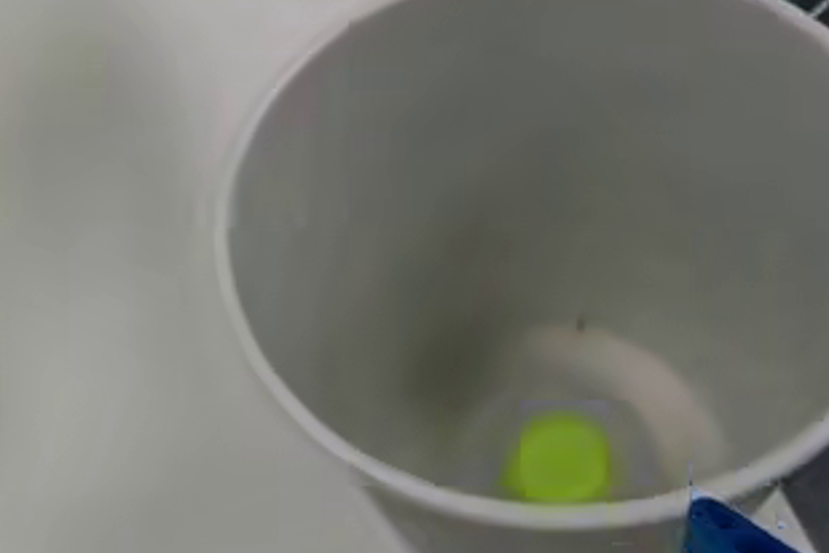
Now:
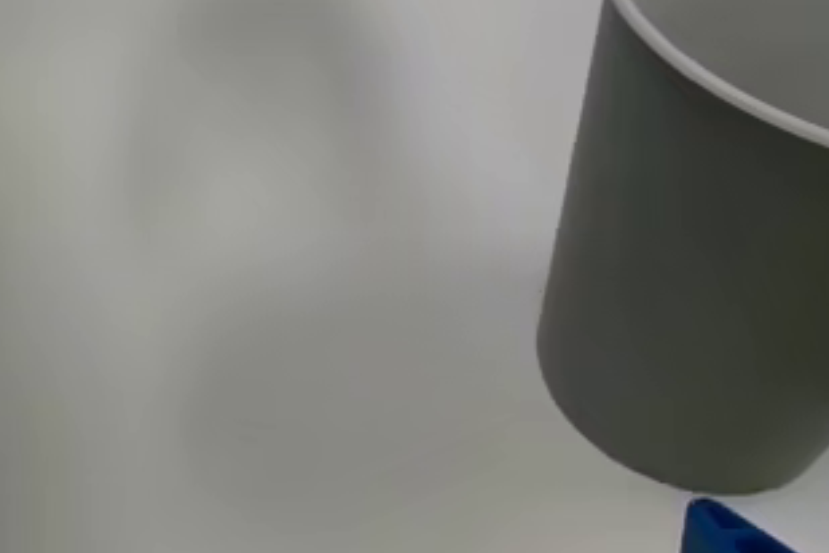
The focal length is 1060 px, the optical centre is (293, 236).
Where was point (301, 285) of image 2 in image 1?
[138, 487]
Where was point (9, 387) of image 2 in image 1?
out of view
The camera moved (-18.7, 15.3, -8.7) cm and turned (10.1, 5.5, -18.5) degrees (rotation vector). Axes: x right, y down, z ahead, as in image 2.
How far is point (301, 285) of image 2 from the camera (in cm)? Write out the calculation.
Match in image 1: (138, 487)
Lens distortion: small
With the camera's turn undone = (138, 487) rotated by (-10.1, -5.5, 18.5) degrees = (-88, 614)
Disparity in x = -88 - 301 = -389 px
Pixels from centre = -88 - 293 = -381 px
Depth = (focal length * move right - pixels from centre * move ahead) / disparity = (1060 * (-18.7) - (-381) * (-8.7)) / (-389) = (-19822 - 3314.7) / (-389) = -23136.7 / (-389) = 59.5 cm
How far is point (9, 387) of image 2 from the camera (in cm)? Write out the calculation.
Match in image 1: out of view, so can't triangulate
Estimated depth ≈ 52.5 cm
